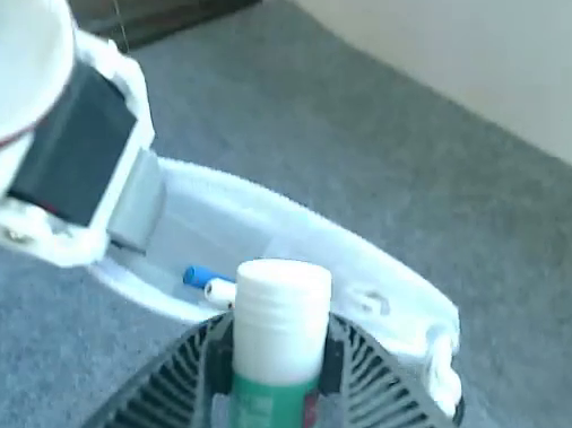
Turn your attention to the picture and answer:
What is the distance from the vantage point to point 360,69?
0.55 m

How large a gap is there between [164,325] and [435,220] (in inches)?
8.68

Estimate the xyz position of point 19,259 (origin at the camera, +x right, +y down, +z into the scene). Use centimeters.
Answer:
(-20.0, 3.4, 39.2)

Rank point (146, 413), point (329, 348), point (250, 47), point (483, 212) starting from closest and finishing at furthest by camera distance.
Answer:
point (146, 413) → point (329, 348) → point (483, 212) → point (250, 47)

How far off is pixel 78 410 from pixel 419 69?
42.5 cm

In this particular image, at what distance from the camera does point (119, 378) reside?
0.32 meters

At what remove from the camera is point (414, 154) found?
0.46 metres

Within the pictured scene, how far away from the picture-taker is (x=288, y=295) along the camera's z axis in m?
0.11

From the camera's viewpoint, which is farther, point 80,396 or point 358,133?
point 358,133

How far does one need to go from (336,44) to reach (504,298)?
358mm

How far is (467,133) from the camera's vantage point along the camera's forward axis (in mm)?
470

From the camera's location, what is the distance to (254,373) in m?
0.11

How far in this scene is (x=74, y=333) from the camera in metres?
0.35

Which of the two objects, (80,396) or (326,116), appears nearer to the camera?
(80,396)

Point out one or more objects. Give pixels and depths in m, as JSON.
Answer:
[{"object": "glue stick", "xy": [279, 375], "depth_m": 0.110}]

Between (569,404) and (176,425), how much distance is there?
0.29 metres

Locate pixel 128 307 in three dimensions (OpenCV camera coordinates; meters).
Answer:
(-0.110, 0.066, 0.359)

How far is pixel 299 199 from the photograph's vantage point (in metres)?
0.42
